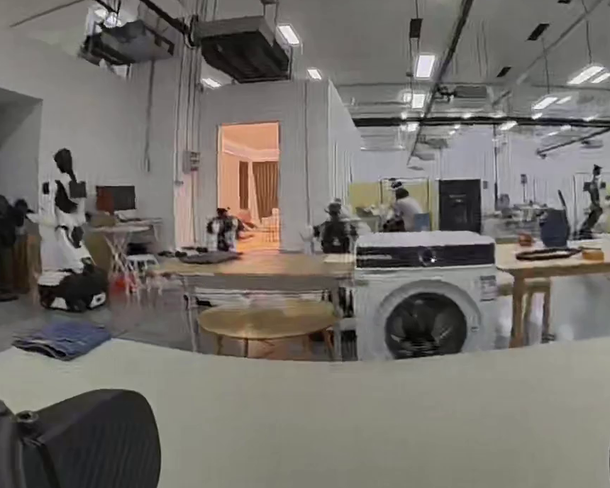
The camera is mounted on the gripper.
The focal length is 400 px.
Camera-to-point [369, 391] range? 95.6 centimeters
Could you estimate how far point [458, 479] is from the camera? 57.5 centimeters
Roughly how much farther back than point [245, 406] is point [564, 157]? 635.4 centimeters
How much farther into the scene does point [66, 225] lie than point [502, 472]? 308.0 centimeters
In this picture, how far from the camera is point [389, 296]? 162.1 centimeters
